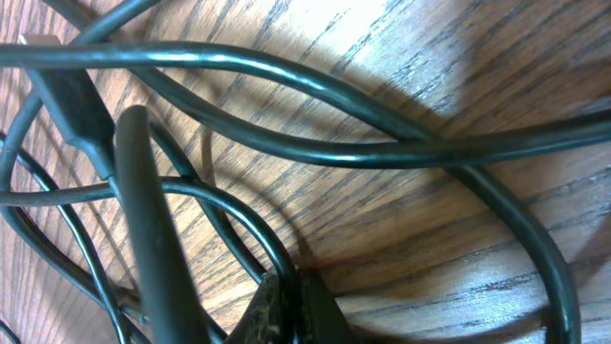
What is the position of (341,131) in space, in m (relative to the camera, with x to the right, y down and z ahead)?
(0.009, -0.009, 0.074)

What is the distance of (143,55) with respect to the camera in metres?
0.072

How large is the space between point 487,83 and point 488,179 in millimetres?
19

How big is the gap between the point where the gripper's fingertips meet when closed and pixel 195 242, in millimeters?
46

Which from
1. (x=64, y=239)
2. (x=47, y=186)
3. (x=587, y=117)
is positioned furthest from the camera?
(x=64, y=239)

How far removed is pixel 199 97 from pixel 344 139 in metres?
0.039

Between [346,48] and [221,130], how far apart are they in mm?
35

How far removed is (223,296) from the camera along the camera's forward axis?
12.0 cm

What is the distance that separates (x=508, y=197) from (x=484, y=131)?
14 millimetres

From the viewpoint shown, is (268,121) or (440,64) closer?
(440,64)

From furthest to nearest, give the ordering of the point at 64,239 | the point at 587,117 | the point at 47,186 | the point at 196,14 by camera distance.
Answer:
the point at 64,239 → the point at 47,186 → the point at 196,14 → the point at 587,117

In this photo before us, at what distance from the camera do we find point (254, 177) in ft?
0.298

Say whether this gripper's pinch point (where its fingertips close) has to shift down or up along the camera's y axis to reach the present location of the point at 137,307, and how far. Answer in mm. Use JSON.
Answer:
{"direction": "down", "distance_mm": 31}

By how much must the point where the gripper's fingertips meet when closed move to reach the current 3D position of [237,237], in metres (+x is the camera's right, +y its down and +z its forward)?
(-0.022, -0.013, 0.008)

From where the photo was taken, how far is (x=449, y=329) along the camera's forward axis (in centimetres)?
8.1

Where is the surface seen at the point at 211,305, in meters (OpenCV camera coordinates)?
(-0.037, 0.055, 0.126)

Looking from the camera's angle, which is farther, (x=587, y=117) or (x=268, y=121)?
(x=268, y=121)

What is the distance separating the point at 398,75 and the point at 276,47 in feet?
0.095

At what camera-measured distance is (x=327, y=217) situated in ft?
0.278

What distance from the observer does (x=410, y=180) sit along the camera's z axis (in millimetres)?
71

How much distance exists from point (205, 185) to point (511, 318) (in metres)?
0.087

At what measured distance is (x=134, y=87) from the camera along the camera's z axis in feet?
0.324

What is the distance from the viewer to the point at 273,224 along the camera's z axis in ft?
0.310

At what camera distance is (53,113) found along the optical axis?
0.260ft

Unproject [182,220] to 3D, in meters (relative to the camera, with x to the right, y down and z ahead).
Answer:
(-0.044, 0.018, 0.114)

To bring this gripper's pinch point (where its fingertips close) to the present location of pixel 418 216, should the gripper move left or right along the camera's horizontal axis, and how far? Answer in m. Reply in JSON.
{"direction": "right", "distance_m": 0.028}
